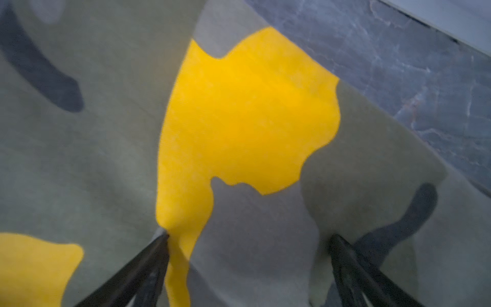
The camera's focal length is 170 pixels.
How far apart are the fingertips and the cloth seen at x=169, y=96, in inches? Roughly is fine. -> Roughly 3 in.
